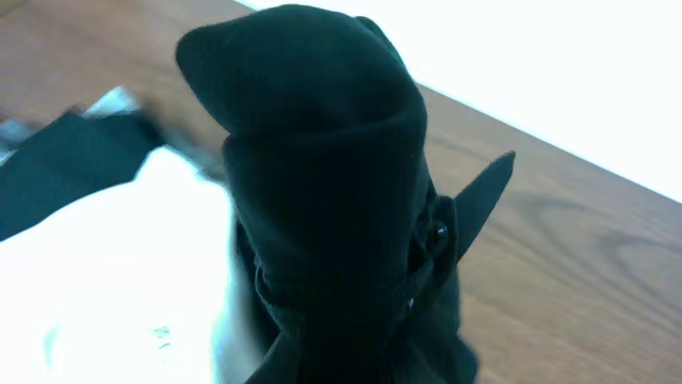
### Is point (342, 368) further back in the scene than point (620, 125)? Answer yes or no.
no

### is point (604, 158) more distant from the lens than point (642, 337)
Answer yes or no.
yes

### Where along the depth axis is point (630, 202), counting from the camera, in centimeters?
37.2 cm

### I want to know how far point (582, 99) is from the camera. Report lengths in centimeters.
33.5 cm

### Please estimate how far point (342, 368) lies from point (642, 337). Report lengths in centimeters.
35.9 cm

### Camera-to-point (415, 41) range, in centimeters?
35.9 cm

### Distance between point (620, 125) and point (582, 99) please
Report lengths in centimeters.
4.8 cm

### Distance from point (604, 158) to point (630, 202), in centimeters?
5.4 cm

